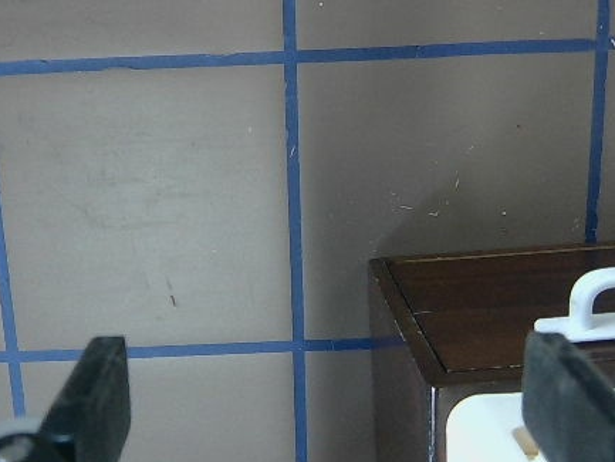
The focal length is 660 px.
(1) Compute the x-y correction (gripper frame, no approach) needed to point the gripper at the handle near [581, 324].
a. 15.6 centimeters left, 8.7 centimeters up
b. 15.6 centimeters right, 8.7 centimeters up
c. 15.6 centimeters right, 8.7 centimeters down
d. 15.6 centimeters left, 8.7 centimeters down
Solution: c
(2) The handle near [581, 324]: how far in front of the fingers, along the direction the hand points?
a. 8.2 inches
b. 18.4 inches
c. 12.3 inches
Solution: a
